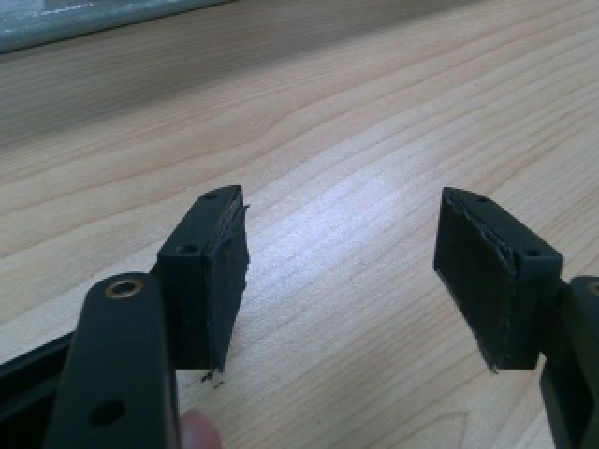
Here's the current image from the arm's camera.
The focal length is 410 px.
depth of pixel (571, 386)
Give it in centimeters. 6.7 centimeters.
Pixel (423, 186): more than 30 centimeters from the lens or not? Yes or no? No.
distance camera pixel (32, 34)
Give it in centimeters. 16.0 centimeters.
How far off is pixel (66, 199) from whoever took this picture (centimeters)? 13.6 centimeters.
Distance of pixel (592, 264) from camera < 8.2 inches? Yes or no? Yes.
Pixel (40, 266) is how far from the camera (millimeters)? 125 millimeters.
